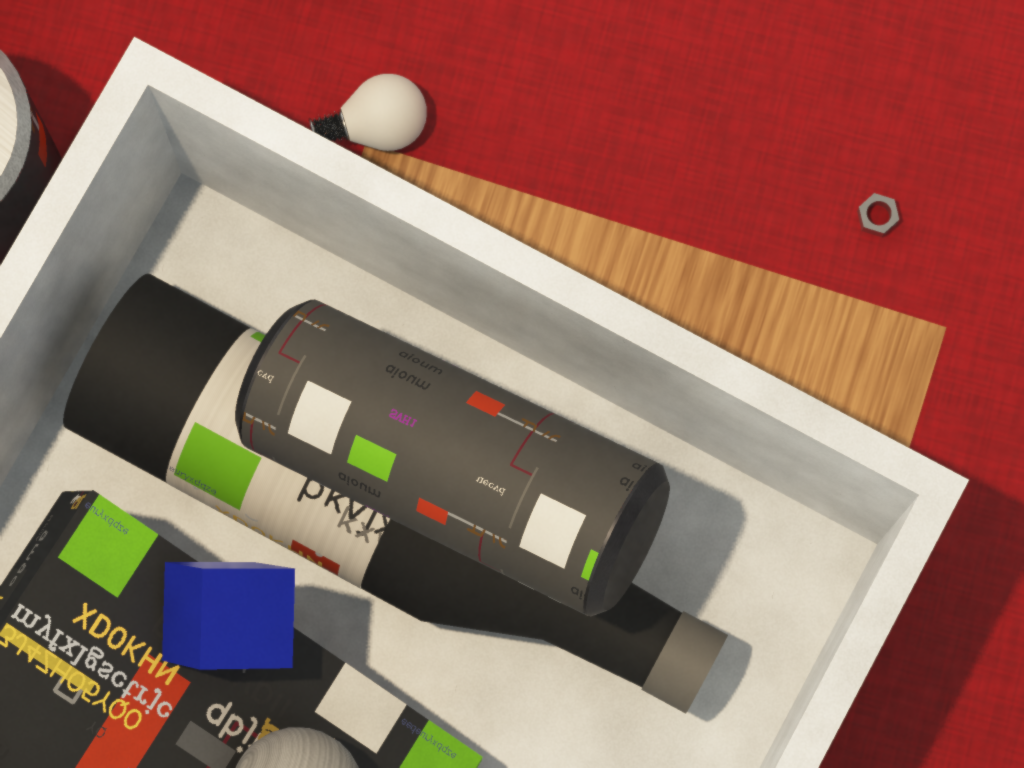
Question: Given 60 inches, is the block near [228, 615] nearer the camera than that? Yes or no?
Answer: Yes

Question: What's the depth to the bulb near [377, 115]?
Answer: The camera is 45.9 inches from the bulb near [377, 115].

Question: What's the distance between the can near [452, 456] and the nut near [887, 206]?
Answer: I get 8.7 inches.

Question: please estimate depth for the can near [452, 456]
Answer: 41.1 inches or so.

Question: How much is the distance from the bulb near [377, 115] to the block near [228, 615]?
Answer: Around 8.2 inches, point to point.

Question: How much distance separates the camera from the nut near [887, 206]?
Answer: Close to 46.6 inches.

